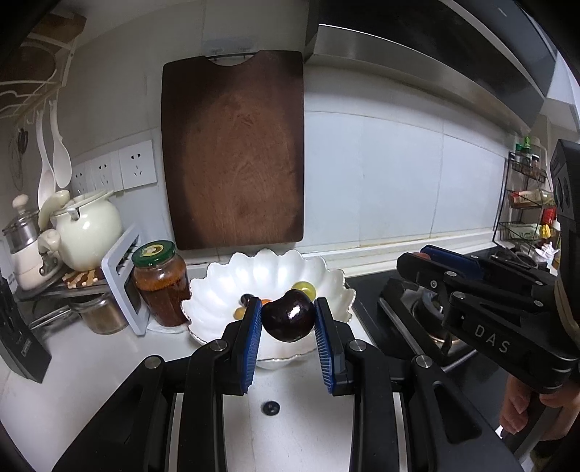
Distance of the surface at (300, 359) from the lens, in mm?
Looks like 310 millimeters.
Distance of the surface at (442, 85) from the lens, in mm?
Looks like 297 millimeters.
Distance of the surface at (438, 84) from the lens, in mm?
Looks like 296 millimeters.
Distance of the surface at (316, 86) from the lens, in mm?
Looks like 356 millimeters.
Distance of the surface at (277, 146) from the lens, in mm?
Looks like 376 millimeters.
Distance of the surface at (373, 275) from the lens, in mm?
Looks like 494 millimeters.
